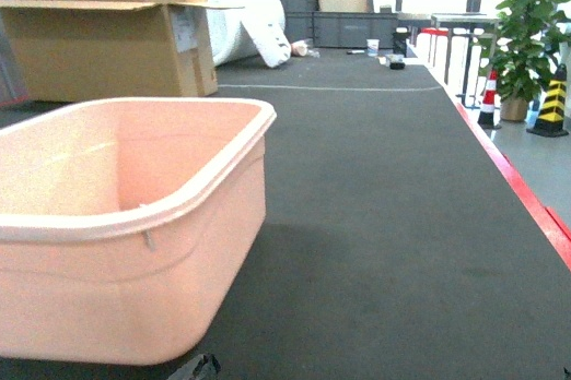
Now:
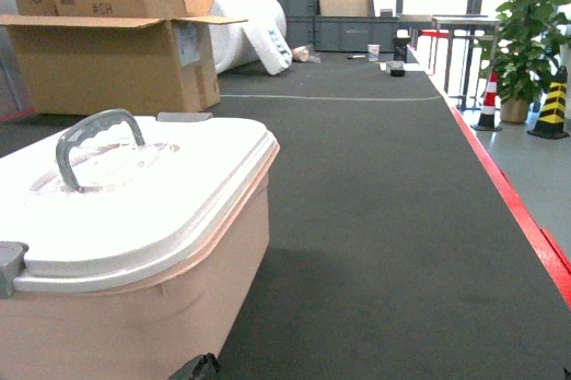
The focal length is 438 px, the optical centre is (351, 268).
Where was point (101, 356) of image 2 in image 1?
[83, 317]
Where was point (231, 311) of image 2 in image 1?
[224, 279]
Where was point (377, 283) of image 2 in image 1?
[377, 257]
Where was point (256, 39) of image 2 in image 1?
[255, 32]
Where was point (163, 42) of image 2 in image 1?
[159, 26]
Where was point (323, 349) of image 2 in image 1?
[320, 320]
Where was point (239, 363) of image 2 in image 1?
[231, 333]
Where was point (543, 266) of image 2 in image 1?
[549, 243]
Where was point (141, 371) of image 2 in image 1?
[126, 335]
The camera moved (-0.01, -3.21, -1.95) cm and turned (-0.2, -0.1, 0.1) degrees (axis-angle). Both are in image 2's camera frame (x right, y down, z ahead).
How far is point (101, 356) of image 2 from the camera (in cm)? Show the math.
In image 1: (83, 317)
Lens distortion: small
Without the rotation = (83, 317) rotated by (0.2, 0.1, -0.1) degrees = (84, 316)
Shift in y = 316 - 356 = -40 px
Pixels from centre = 316 - 268 = 48 px
Depth = (focal length * move down - pixels from centre * move ahead) / shift = (438 * (-3.21) - 48 * (-1.95)) / (-40) = (-1405.98 - (-93.6)) / (-40) = -1312.38 / (-40) = 32.8 cm
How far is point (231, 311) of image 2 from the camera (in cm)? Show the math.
In image 1: (224, 279)
Lens distortion: small
Without the rotation = (224, 279) rotated by (0.2, 0.1, -0.1) degrees = (225, 278)
Shift in y = 278 - 311 = -33 px
Pixels from centre = 278 - 268 = 10 px
Depth = (focal length * move down - pixels from centre * move ahead) / shift = (438 * (-3.21) - 10 * (-1.95)) / (-33) = (-1405.98 - (-19.5)) / (-33) = -1386.48 / (-33) = 42.0 cm
